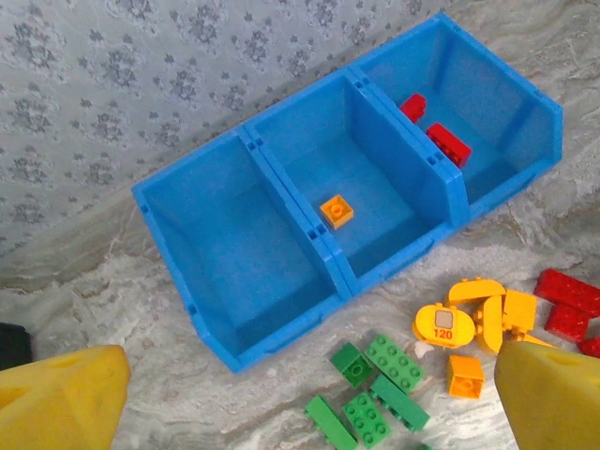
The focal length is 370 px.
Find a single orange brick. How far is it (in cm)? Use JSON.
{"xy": [337, 211], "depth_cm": 49.3}
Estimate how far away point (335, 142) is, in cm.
55.0
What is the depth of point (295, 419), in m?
0.415
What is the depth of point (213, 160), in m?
0.458
